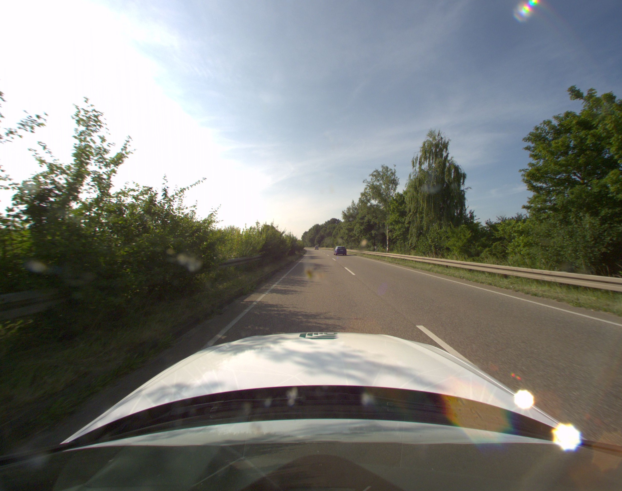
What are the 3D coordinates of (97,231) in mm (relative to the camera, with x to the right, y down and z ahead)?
(-3233, -187, 3452)

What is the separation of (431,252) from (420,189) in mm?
5680

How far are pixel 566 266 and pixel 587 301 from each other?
484cm

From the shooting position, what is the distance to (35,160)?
3.42 metres

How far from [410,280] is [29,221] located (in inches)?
413

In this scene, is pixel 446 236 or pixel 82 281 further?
pixel 446 236

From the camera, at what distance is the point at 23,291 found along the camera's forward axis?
315 centimetres

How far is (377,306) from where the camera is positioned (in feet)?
18.9

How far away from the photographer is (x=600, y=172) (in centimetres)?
868

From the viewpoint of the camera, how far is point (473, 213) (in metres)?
23.2

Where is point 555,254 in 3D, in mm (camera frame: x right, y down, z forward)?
(10106, 452, 9785)

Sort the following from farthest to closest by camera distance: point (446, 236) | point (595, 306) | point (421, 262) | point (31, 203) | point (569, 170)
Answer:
point (446, 236) > point (421, 262) > point (569, 170) > point (595, 306) > point (31, 203)

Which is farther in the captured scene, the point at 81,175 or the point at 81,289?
the point at 81,175

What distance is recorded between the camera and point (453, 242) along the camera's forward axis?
665 inches

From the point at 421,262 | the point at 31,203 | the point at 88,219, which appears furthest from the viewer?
the point at 421,262

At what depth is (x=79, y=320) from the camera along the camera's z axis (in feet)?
11.4

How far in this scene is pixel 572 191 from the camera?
8.25 m

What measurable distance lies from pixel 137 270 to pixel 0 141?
219cm

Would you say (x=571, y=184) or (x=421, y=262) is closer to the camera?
(x=571, y=184)

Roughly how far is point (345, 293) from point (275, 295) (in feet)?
7.21

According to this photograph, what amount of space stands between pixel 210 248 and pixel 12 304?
3352 millimetres

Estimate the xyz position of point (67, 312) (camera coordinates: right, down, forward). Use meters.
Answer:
(-3.55, 0.96, 3.33)

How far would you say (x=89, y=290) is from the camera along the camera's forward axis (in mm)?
3782
